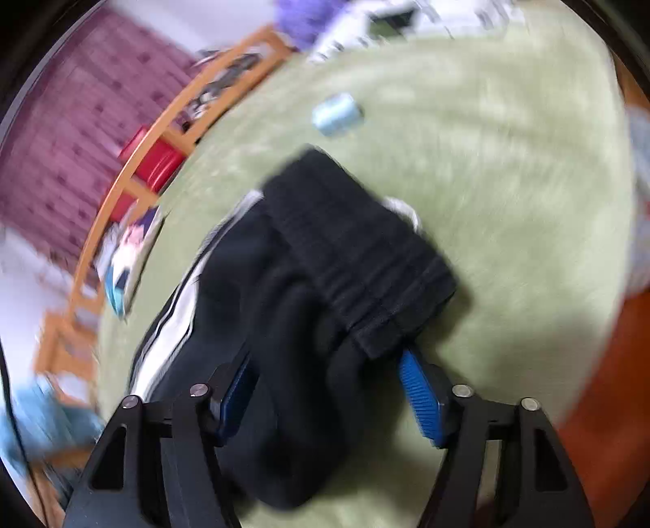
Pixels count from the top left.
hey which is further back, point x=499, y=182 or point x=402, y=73 point x=402, y=73
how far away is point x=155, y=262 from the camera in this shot approximately 535 millimeters
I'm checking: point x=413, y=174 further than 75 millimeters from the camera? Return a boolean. true
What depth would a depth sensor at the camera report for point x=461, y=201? approximately 148 millimeters
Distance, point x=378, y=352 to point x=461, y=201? approximately 119 millimeters
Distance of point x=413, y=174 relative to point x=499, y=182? approximately 70 millimeters
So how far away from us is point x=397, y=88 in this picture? approximately 254 millimeters
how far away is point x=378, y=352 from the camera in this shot approximately 97 millimeters
